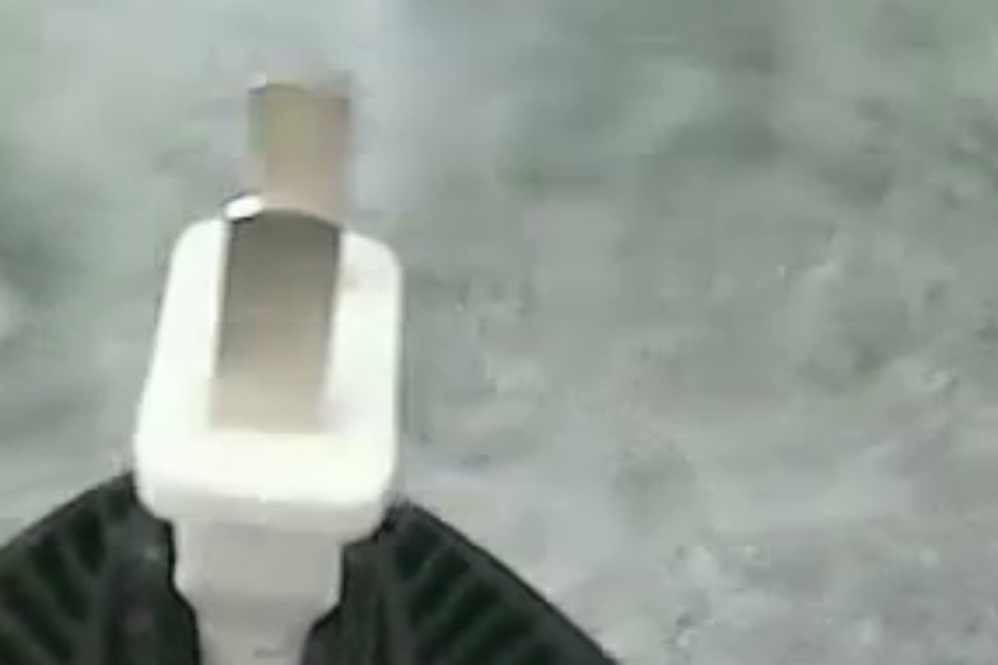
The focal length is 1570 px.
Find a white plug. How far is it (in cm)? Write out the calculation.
Pixel: (271, 390)
Opposite edges: (145, 398), (396, 448)
Size in the image = sqrt((396 - 145)**2 + (448 - 398)**2) = 256 px
True size ~ 1.7 cm
Depth = focal length * true size / size in the image = 1570 * 1.7 / 256 = 10.4 cm
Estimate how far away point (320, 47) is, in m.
0.176
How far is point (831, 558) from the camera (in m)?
0.188
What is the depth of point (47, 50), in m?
0.178
